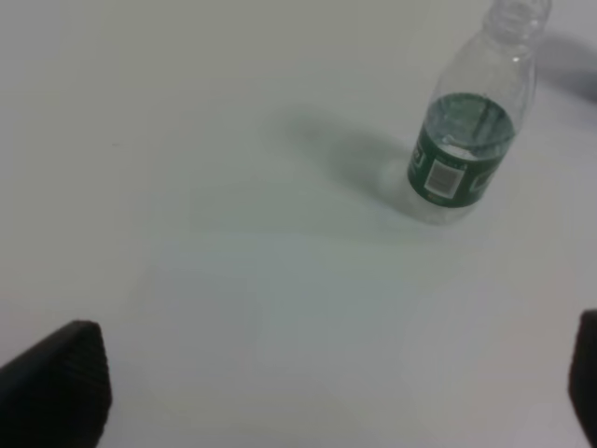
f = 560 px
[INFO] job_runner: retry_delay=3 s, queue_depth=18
[request] Could you tell me how far apart the bottle at x=465, y=141 and the point at x=111, y=154 really are? Reply in plain English.
[reply] It comes to 275 mm.
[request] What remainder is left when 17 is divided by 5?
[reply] The remainder is 2.
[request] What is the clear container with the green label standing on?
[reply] A pale, plain surface
[request] Tell me the distance from the camera to the point at x=155, y=283. Reply in plain English.
[reply] Roughly 398 mm.
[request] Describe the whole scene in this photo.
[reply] A clear plastic bottle with a green label stands on a plain, pale surface toward the upper right. Two dark gripper fingers show at the lower left and right edges. Most of the surface is empty, with soft shadows near the bottle.
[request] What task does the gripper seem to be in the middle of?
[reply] Possibly reaching for an object
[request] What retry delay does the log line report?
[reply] 3 s
[request] What's the camera's distance to the bottle at x=465, y=141? Reply in plain English.
[reply] 365 mm, roughly.
